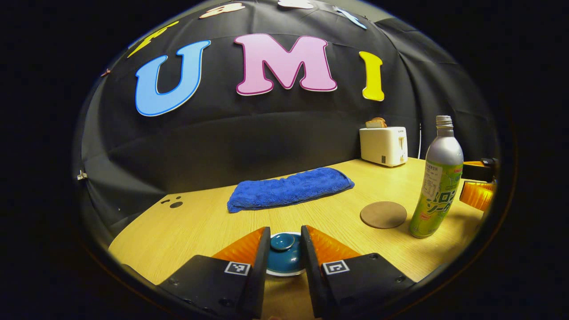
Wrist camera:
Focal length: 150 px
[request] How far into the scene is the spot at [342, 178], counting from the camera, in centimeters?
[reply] 35.7 centimeters
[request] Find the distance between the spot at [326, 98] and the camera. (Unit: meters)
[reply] 0.437 meters
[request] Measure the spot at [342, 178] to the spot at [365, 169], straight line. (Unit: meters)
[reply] 0.173 meters
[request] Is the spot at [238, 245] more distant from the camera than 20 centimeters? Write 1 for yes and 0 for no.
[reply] 0
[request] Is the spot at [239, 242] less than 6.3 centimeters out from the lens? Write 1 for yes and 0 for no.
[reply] 0
